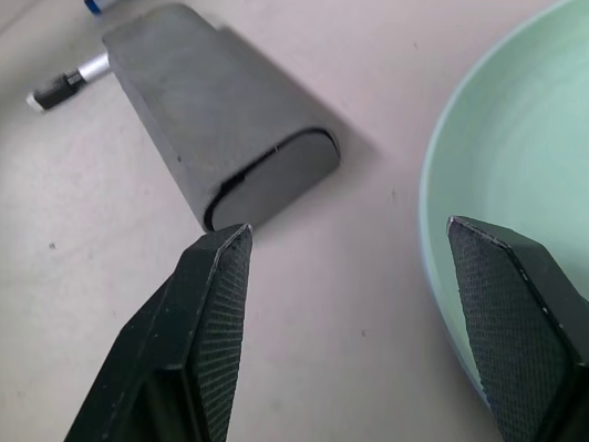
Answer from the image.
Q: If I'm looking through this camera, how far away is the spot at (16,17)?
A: 41.9 centimetres.
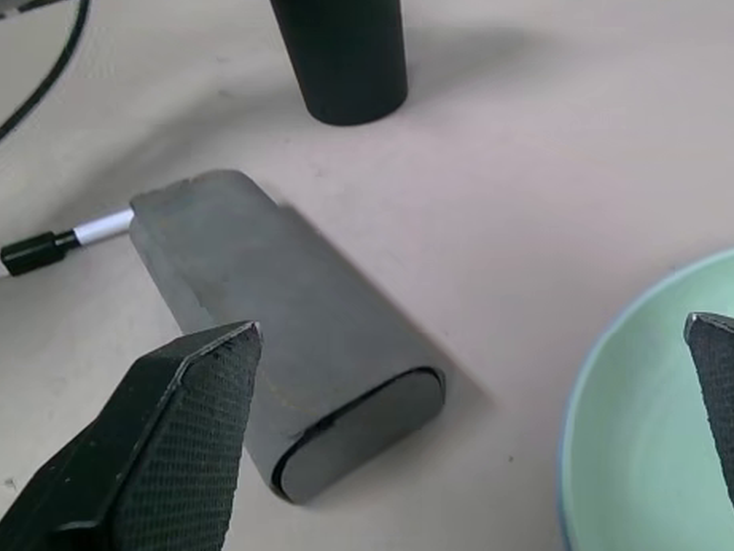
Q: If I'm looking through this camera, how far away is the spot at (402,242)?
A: 27.6 centimetres.
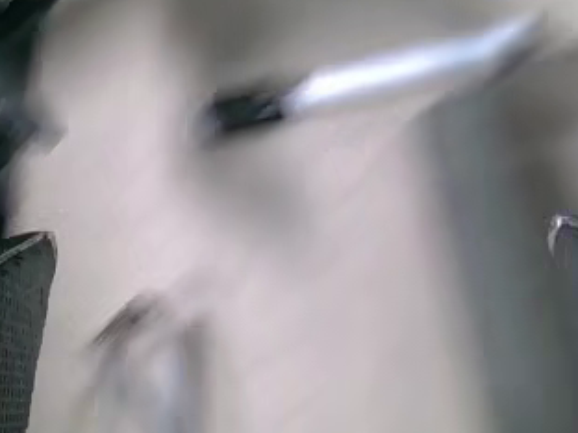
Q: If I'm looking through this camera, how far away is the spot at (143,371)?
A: 21.2 centimetres.
